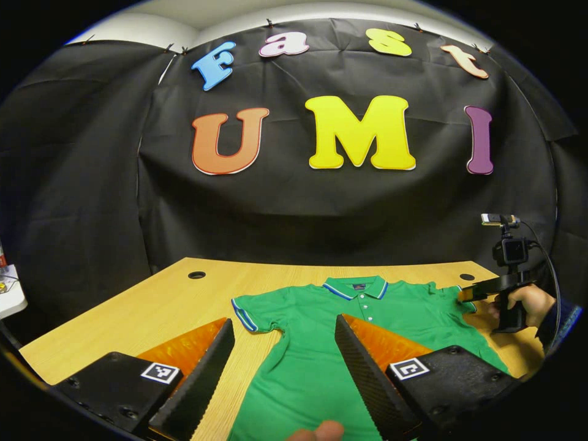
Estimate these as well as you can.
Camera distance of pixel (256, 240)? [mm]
About 638 mm.
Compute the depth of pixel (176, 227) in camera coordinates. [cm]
About 66.7 cm.
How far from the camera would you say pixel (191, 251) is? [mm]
About 680 mm.
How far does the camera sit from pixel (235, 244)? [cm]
About 65.6 cm.
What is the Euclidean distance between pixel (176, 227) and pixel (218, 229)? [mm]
About 193 mm.
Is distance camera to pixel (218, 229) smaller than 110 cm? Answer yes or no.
Yes.
